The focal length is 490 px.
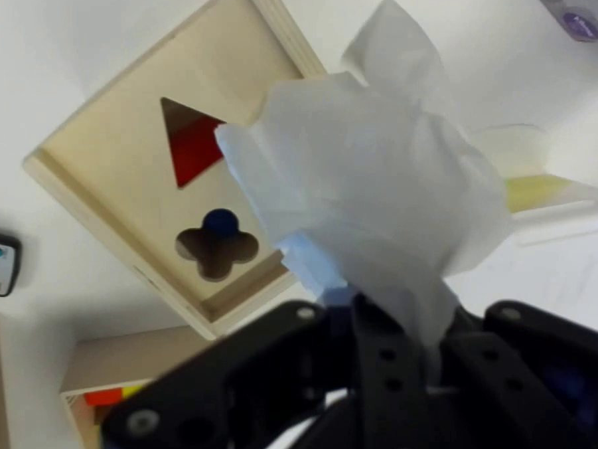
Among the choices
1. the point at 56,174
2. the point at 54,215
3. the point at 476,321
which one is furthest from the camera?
the point at 54,215

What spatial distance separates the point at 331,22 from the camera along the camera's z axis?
0.356 metres

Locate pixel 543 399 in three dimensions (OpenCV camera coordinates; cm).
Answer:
(4.2, 3.0, 8.5)

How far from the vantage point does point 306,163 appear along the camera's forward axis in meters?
0.149

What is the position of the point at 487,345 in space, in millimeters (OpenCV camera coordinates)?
(39, 25, 102)

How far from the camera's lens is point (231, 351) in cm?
10.5

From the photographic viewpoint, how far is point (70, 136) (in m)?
0.233

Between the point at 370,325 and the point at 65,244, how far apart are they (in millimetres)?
348

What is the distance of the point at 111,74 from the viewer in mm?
344

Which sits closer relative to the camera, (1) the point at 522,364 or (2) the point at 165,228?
(1) the point at 522,364

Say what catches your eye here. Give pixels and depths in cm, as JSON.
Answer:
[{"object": "paper towel", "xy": [385, 177], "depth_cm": 13.8}]

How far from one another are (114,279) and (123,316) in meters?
0.039

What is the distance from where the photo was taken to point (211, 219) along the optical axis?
27.2cm

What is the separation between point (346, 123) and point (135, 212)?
0.492 ft

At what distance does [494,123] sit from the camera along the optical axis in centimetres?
41.1

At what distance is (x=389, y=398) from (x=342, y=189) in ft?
0.230

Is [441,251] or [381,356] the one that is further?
[441,251]

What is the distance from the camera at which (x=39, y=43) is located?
1.078 feet
